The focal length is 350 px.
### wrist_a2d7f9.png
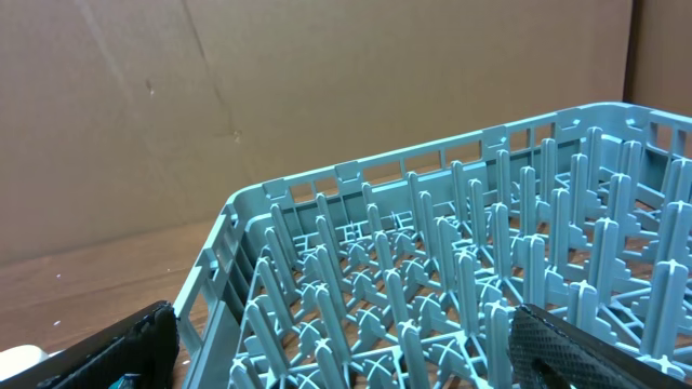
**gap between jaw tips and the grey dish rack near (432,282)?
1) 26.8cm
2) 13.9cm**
1

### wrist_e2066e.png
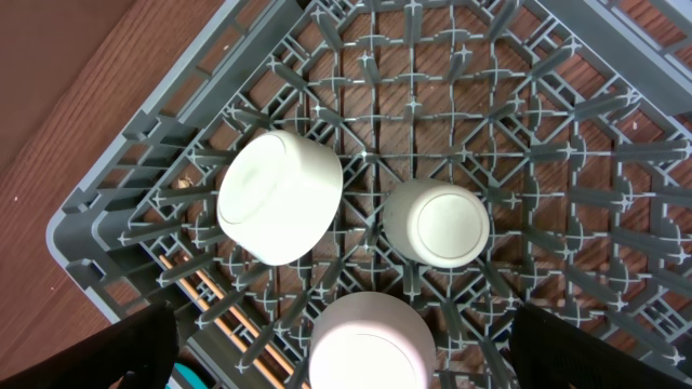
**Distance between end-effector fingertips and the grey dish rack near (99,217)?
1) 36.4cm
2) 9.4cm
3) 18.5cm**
1

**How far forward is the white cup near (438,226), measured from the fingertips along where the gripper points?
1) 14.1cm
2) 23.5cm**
1

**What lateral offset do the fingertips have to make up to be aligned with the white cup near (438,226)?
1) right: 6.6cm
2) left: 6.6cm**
1

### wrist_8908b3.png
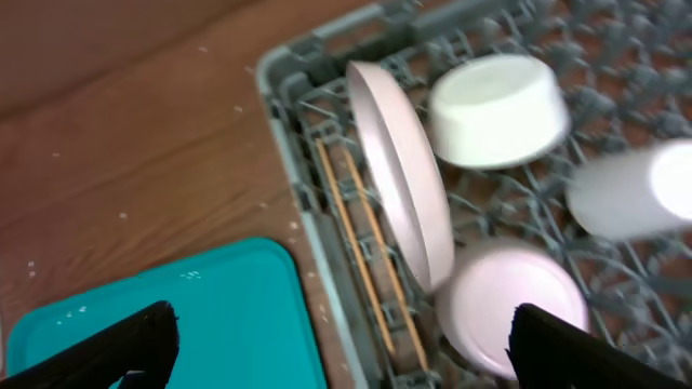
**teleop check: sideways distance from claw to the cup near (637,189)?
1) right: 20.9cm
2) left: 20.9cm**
1

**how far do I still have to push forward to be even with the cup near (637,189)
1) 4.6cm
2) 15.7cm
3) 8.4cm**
2

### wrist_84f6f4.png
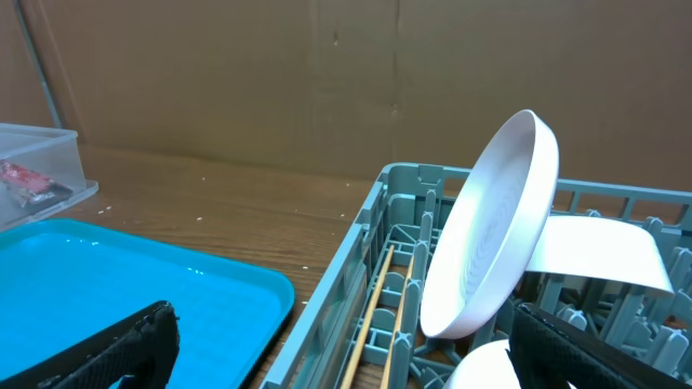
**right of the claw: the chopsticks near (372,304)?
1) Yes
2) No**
1

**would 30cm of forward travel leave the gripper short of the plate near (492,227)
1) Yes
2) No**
2

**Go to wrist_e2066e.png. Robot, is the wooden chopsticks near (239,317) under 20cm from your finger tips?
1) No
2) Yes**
1

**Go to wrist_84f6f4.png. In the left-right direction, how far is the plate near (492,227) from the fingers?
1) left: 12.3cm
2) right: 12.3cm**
2

